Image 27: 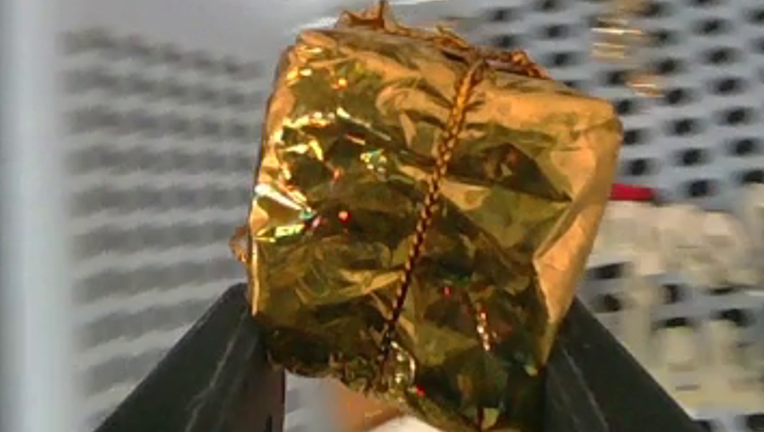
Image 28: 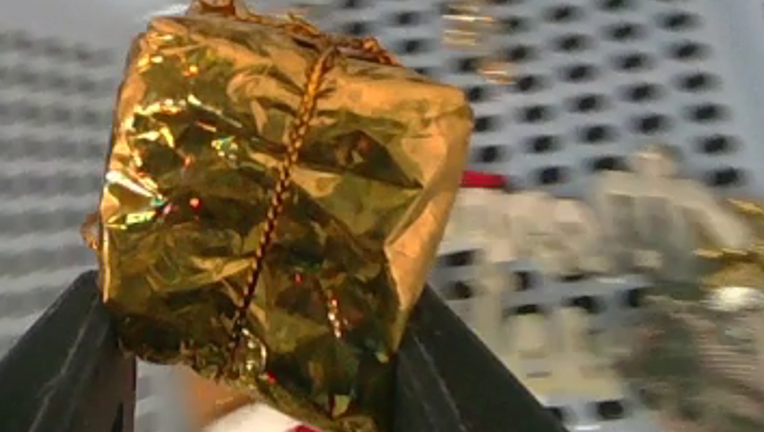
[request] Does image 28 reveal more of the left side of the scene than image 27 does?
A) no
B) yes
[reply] A
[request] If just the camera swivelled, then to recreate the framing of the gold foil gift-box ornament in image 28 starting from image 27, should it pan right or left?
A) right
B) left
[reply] A
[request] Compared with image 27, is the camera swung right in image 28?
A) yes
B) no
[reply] A
